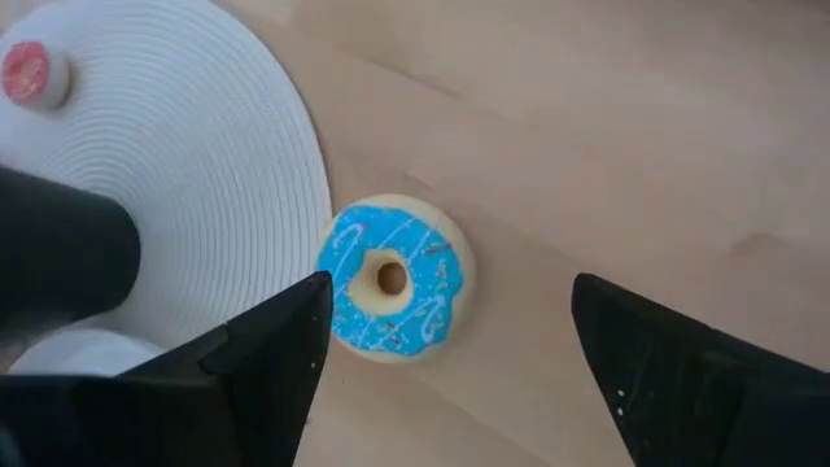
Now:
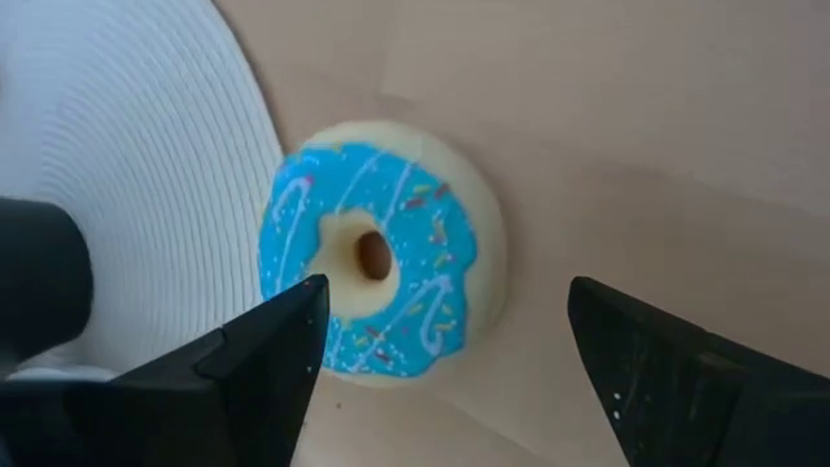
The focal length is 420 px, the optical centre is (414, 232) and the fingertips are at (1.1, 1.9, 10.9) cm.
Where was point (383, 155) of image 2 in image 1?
[414, 220]
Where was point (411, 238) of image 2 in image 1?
[425, 271]
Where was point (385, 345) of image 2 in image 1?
[398, 334]
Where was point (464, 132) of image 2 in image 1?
[463, 213]
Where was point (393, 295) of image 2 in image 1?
[407, 303]
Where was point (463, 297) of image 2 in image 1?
[450, 310]
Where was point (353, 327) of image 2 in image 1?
[377, 321]
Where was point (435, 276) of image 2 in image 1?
[435, 295]
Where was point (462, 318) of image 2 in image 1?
[447, 322]
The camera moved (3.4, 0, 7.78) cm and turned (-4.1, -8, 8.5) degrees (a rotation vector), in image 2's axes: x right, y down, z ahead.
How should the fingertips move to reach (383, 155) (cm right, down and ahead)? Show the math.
Same point in image 1: (414, 220)
Lens distortion: small
With the camera's turn undone = (414, 220) rotated by (4.1, 8, -8.5) degrees = (469, 185)
Disparity in x = 469 - 383 = 86 px
Pixels from centre = 469 - 414 = 55 px
Depth = (focal length * move right - pixels from centre * move ahead) / disparity = (420 * 3.4 - 55 * 7.78) / 86 = (1428 - 427.9) / 86 = 1000.1 / 86 = 11.6 cm
Right of the camera = (x - centre x) * depth / focal length = (383 - 414) * 11.6 / 420 = -0.9 cm
Down from the camera = (y - centre y) * depth / focal length = (155 - 232) * 11.6 / 420 = -2.1 cm
Offset = (right, down, depth) - fingertips = (-0.9, -2.1, 11.6) - (1.1, 1.9, 10.9) = (-2.0, -4.0, 0.7) cm
Is that point where the fingertips would close? no
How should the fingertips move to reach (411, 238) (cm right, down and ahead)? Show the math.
Same point in image 1: (425, 271)
Lens distortion: small
With the camera's turn undone = (425, 271) rotated by (4.1, 8, -8.5) degrees = (487, 235)
Disparity in x = 487 - 411 = 76 px
Pixels from centre = 487 - 414 = 73 px
Depth = (focal length * move right - pixels from centre * move ahead) / disparity = (420 * 3.4 - 73 * 7.78) / 76 = (1428 - 567.94) / 76 = 860.06 / 76 = 11.3 cm
Right of the camera = (x - centre x) * depth / focal length = (411 - 414) * 11.3 / 420 = -0.1 cm
Down from the camera = (y - centre y) * depth / focal length = (238 - 232) * 11.3 / 420 = 0.2 cm
Offset = (right, down, depth) - fingertips = (-0.1, 0.2, 11.3) - (1.1, 1.9, 10.9) = (-1.2, -1.7, 0.4) cm
Is that point where the fingertips would close? maybe
